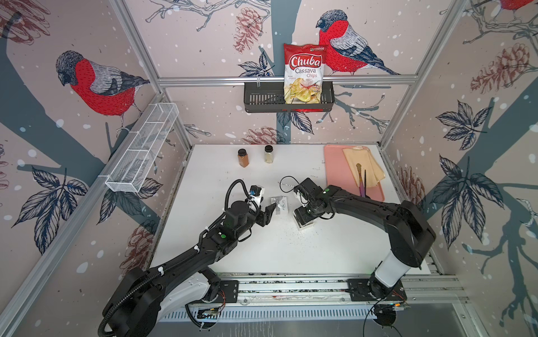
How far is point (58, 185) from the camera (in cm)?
53.5
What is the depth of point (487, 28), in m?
0.634
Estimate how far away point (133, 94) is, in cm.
82.2
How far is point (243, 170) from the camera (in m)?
1.110
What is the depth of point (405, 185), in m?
1.069
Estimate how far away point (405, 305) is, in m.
0.704
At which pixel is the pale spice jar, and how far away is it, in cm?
(268, 153), 108.3 cm
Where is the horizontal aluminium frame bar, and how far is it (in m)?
(383, 79), 0.935 m
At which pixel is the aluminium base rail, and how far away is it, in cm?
(450, 290), 75.9 cm
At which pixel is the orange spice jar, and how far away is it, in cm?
(243, 158), 107.2 cm
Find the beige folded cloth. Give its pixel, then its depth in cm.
(356, 154), 116.3 cm
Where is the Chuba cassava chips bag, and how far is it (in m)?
(304, 65), 0.843 m
